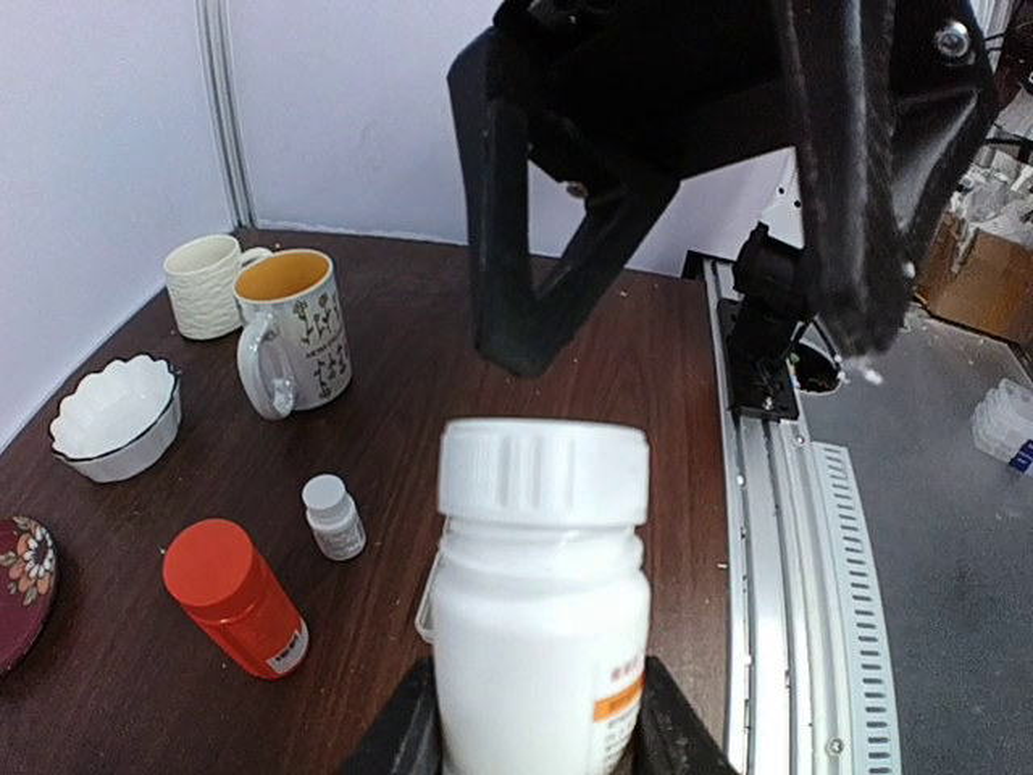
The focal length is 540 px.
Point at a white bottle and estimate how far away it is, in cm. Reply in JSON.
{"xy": [539, 593], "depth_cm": 6.5}
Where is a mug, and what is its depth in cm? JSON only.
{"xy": [292, 347], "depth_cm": 40.6}
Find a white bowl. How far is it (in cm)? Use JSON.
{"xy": [113, 428], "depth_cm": 41.6}
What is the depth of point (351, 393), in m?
0.480
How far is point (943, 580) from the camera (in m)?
0.347
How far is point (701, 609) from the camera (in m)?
0.341
